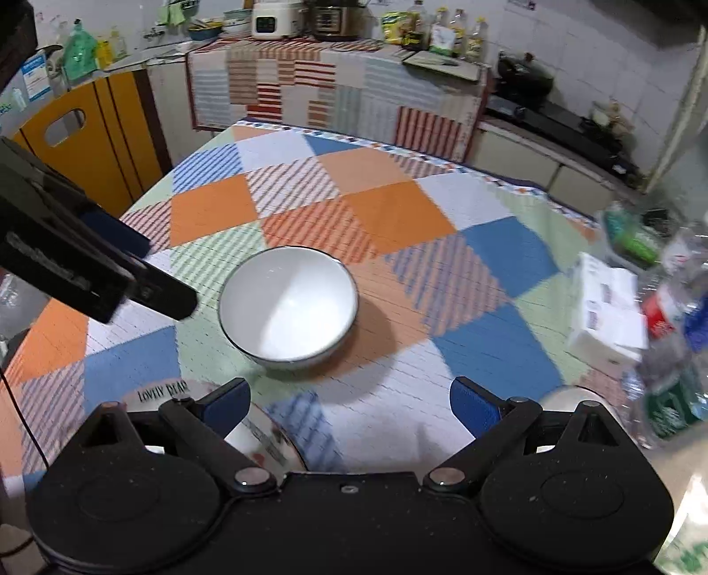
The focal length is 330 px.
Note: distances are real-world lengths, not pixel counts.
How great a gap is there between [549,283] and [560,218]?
178 millimetres

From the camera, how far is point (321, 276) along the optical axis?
28.9 centimetres

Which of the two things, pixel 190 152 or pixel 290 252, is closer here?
pixel 290 252

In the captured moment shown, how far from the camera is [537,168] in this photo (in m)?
1.04

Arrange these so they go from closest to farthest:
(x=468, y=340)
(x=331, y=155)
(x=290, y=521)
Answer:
(x=290, y=521)
(x=468, y=340)
(x=331, y=155)

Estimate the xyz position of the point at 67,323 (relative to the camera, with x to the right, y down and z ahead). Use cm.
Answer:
(-35.5, 2.1, 30.3)

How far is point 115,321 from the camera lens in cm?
31.2

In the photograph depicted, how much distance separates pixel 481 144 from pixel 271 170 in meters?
0.95

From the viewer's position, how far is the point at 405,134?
3.818 feet

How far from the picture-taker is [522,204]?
46.8 centimetres

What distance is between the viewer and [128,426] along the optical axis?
6.7 cm

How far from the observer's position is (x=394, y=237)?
403mm

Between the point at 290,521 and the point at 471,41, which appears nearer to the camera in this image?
the point at 290,521

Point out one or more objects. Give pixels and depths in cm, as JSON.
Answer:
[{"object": "round worktop", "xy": [398, 212], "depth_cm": 43.1}]

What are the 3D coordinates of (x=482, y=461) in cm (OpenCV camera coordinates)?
(2.8, 3.3, 6.1)

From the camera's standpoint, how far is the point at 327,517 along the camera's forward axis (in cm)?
4.8

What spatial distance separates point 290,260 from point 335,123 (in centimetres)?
117.6

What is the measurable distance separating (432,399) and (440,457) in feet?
0.18
